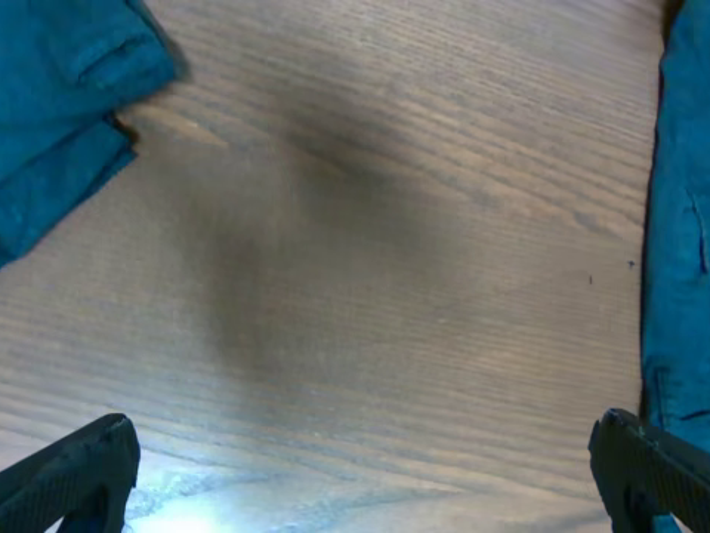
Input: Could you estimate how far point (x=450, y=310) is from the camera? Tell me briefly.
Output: It's roughly 30.3 cm from the lens.
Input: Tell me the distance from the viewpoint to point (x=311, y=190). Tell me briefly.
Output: Approximately 30.2 cm.
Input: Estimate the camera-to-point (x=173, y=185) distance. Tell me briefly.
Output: Maybe 28.4 cm.
